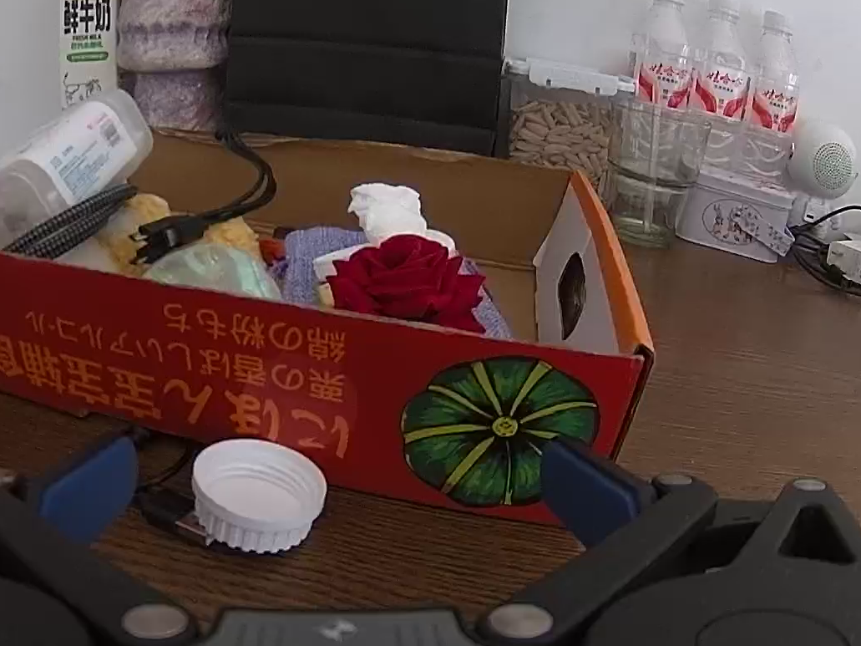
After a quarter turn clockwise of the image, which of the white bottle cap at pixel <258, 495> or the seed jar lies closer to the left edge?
the white bottle cap
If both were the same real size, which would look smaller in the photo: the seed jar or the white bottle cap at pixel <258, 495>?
the seed jar
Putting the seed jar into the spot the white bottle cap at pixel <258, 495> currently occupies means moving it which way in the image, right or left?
left
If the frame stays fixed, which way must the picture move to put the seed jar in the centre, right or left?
left
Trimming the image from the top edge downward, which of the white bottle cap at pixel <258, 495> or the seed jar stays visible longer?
the white bottle cap
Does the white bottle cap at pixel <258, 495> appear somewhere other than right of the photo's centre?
yes
